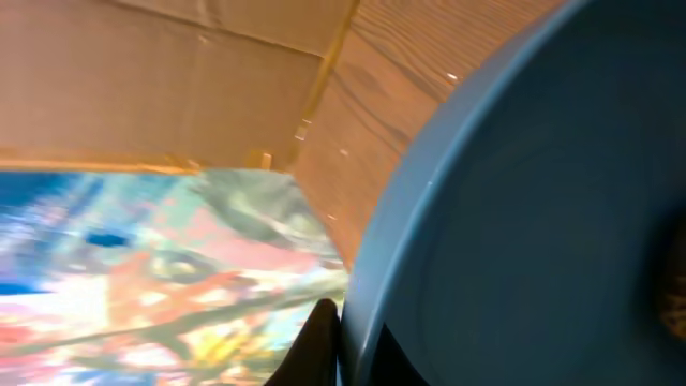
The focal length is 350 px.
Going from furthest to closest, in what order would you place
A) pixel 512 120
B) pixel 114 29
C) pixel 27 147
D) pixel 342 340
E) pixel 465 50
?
1. pixel 27 147
2. pixel 114 29
3. pixel 465 50
4. pixel 512 120
5. pixel 342 340

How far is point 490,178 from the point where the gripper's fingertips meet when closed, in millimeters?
63

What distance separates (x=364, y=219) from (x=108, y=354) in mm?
700

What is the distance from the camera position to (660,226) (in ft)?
0.477

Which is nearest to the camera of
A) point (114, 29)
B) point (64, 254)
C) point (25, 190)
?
point (114, 29)

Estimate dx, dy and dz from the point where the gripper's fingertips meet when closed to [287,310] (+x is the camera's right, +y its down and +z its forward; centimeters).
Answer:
(-16.7, 30.6, 91.5)

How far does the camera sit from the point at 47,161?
0.428 metres

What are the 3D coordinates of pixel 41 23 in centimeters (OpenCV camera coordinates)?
(-29.8, -16.7, 33.8)

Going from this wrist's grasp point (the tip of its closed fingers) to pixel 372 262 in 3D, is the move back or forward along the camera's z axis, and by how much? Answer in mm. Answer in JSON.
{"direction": "back", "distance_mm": 19}

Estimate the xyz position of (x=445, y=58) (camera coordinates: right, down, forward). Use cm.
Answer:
(10.2, -13.8, 35.5)

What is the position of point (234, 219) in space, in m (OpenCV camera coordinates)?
(-0.211, 0.048, 0.658)

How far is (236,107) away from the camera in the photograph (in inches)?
19.71

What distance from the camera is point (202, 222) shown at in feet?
2.055

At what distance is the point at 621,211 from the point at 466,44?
24.9 cm

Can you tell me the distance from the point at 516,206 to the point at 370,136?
33.8 centimetres

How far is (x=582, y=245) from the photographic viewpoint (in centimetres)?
13.6

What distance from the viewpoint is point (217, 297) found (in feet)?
2.626

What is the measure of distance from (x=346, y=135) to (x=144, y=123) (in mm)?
269

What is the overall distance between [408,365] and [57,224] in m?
0.613

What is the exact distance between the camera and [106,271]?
23.55 inches

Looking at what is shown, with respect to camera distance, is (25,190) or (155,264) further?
(155,264)

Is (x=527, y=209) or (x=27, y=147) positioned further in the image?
(x=27, y=147)

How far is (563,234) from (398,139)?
0.941ft

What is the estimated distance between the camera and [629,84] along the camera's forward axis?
0.376ft

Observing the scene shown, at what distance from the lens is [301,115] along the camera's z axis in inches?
22.16

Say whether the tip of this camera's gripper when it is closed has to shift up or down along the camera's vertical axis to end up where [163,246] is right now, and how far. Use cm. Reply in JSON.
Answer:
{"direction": "down", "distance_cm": 6.0}

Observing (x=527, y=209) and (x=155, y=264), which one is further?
(x=155, y=264)
